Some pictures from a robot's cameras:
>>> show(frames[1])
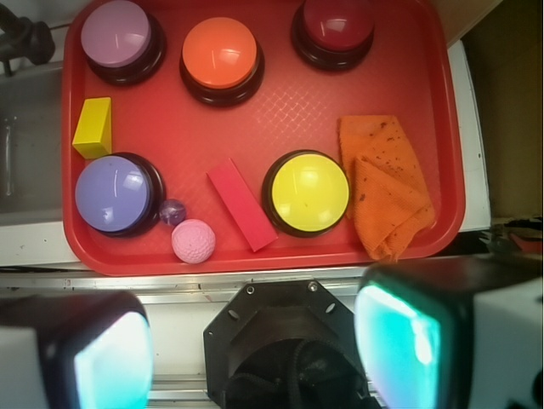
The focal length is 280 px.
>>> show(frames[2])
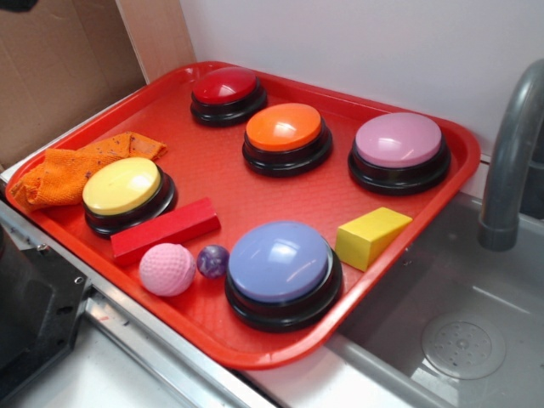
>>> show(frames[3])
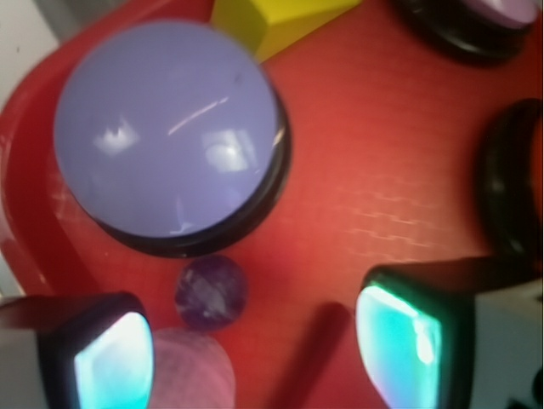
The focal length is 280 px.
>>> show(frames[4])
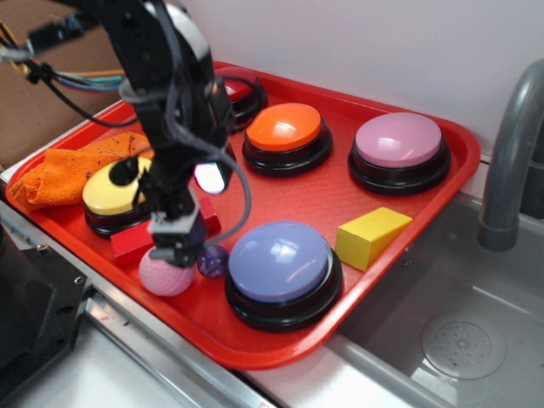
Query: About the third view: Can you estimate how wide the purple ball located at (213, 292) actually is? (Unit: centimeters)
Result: The purple ball located at (213, 292) is roughly 2.3 cm across.
